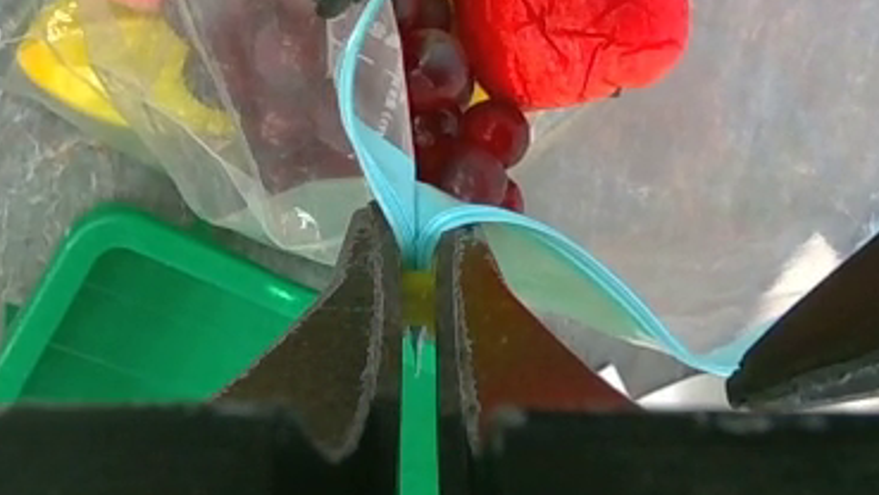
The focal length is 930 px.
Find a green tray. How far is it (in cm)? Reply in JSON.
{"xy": [146, 310], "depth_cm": 36.8}
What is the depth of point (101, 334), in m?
0.363
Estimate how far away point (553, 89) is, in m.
0.251
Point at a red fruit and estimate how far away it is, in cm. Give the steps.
Pixel: (496, 124)
Edge pixels: (470, 109), (528, 148)
Apparent size = sqrt((528 - 470)**2 + (148 - 109)**2) = 70 px
True size ~ 2.0 cm
Distance from the camera = focal length * true size / apparent size = 930 * 2.0 / 70 = 26.6 cm
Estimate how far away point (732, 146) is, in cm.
47.2
